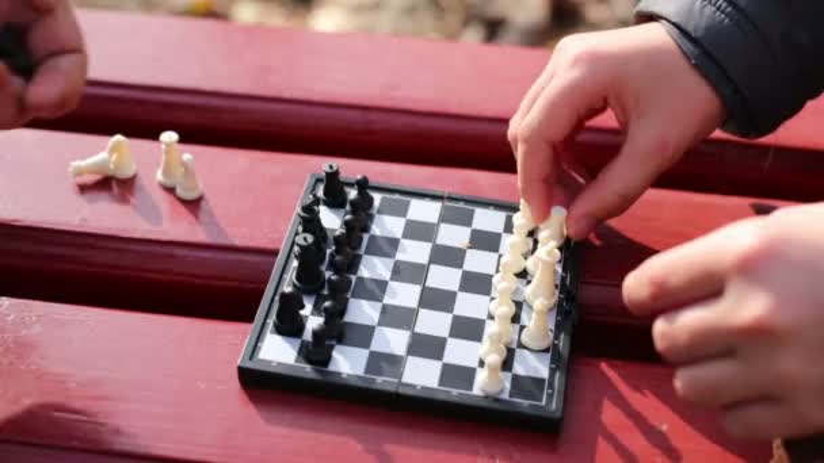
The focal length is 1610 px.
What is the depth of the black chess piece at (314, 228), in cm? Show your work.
Edges: (308, 200), (323, 252)
Real size ≈ 2.1 cm
Size in pixels = √((323 - 308)² + (252 - 200)²) = 54 px
Distance = focal length × real size / size in pixels = 1610 × 2.1 / 54 = 62.6 cm
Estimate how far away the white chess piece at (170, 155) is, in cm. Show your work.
Edges: (171, 130), (167, 188)
Real size ≈ 2.4 cm
Size in pixels = √((171 - 167)² + (188 - 130)²) = 58 px
Distance = focal length × real size / size in pixels = 1610 × 2.4 / 58 = 66.6 cm
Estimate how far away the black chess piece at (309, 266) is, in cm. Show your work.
Edges: (309, 233), (308, 293)
Real size ≈ 2.3 cm
Size in pixels = √((309 - 308)² + (293 - 233)²) = 60 px
Distance = focal length × real size / size in pixels = 1610 × 2.3 / 60 = 61.7 cm
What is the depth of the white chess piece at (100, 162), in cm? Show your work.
Edges: (68, 168), (136, 168)
Real size ≈ 2.8 cm
Size in pixels = 136 - 68 = 68 px
Distance = focal length × real size / size in pixels = 1610 × 2.8 / 68 = 66.3 cm
